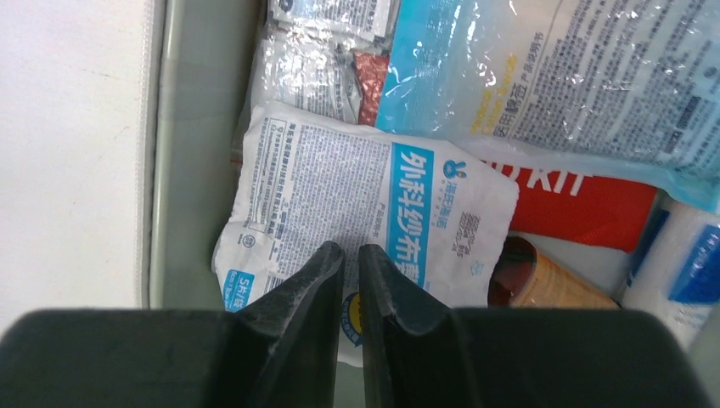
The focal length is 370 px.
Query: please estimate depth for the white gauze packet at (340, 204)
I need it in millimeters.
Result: 139 mm
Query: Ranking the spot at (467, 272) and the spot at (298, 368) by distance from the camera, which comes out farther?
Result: the spot at (467, 272)
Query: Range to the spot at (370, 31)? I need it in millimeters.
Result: 139 mm
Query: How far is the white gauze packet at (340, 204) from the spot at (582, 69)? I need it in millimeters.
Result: 103 mm
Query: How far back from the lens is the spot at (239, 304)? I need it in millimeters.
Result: 144 mm
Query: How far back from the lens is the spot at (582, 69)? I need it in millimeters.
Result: 134 mm
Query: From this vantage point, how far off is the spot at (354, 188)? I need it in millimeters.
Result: 138 mm
